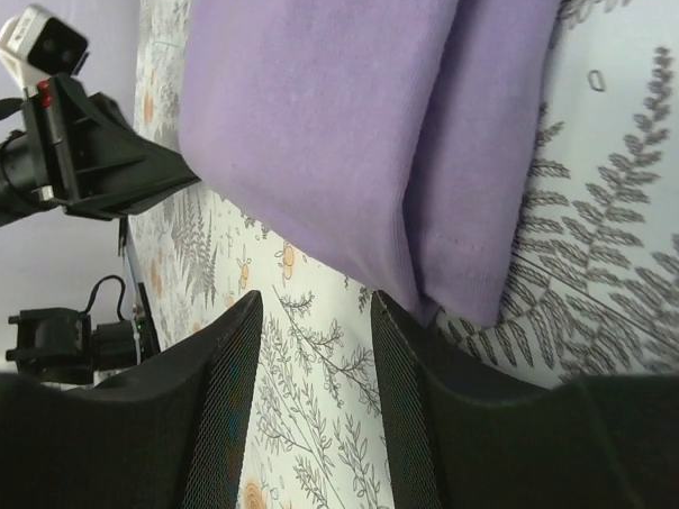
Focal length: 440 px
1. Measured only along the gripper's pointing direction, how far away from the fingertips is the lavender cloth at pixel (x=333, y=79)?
3.2 cm
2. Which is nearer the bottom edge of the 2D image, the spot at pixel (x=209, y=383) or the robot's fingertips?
the spot at pixel (x=209, y=383)
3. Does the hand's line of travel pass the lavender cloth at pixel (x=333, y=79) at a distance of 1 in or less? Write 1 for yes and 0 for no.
0
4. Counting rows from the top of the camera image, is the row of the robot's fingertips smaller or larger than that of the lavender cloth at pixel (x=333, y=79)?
larger
